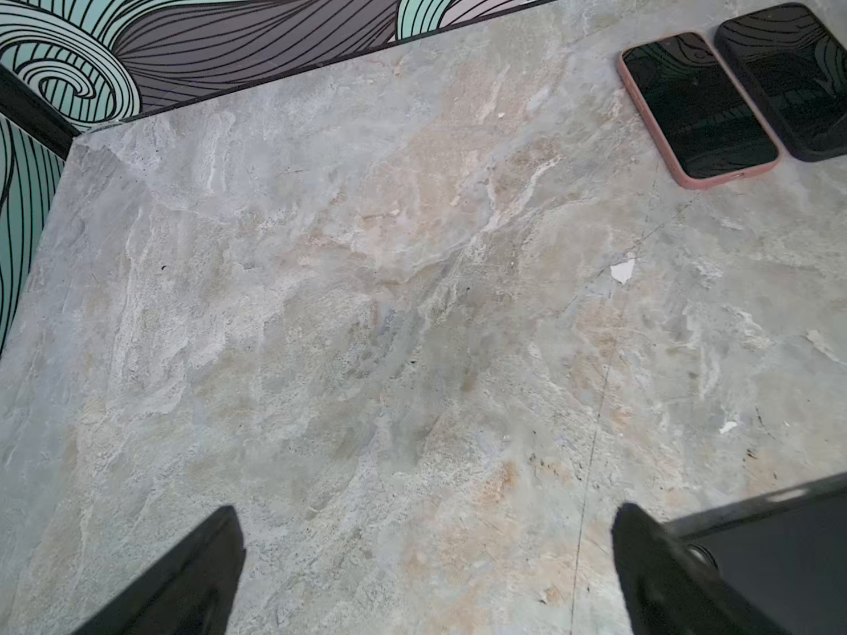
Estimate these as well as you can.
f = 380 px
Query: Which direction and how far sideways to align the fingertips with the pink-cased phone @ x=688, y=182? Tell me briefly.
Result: 208 mm right, roughly.
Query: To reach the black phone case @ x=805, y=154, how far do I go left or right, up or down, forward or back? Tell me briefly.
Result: 291 mm right, 53 mm up and 239 mm forward.
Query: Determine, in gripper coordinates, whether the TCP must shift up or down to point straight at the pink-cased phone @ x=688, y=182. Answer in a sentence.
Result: Shift up.
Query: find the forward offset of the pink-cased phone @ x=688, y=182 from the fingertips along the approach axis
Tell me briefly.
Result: 238 mm or so.
